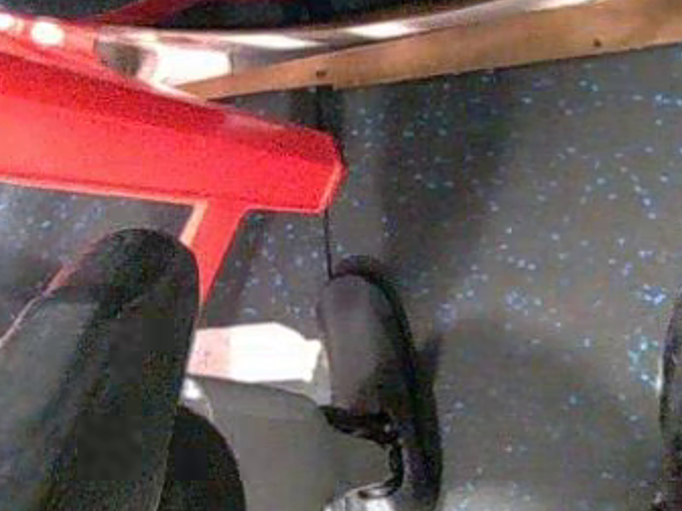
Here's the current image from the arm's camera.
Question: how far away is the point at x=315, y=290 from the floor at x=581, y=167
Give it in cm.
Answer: 23.5 centimetres.

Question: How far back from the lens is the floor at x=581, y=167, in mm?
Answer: 594 millimetres.

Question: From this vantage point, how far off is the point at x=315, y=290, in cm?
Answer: 68.3 centimetres.

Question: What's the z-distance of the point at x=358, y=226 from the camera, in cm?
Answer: 66.5 centimetres.

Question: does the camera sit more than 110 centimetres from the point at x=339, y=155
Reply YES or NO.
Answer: NO.

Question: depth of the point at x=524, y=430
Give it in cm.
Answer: 62.1 centimetres.

